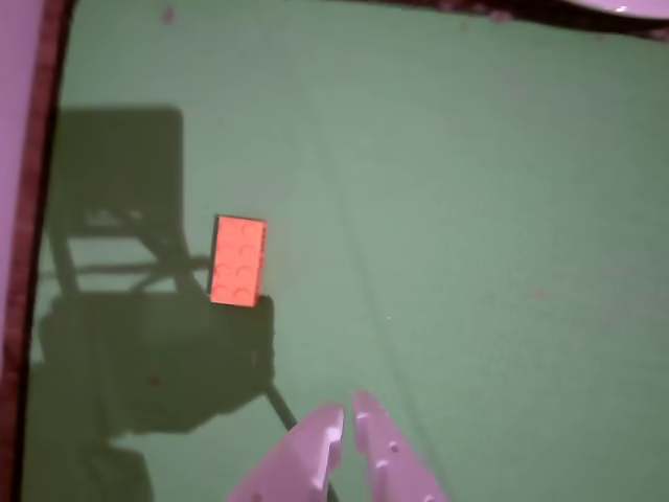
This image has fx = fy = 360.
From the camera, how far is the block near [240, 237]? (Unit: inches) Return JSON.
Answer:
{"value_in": 5.9}
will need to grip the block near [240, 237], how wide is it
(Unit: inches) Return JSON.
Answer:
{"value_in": 0.8}
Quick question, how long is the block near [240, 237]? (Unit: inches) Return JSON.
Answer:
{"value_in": 1.4}
